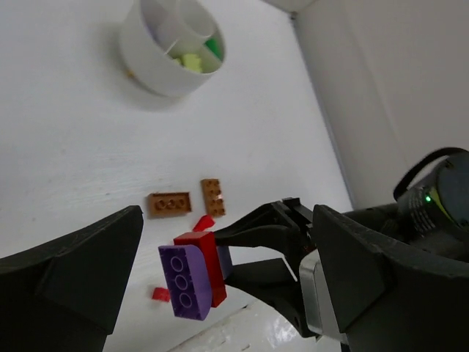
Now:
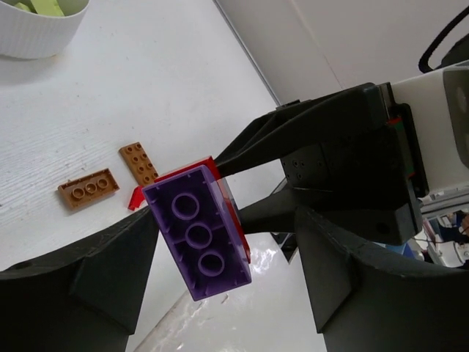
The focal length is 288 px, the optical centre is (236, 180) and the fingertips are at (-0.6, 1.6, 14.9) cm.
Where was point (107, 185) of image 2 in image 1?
[183, 205]
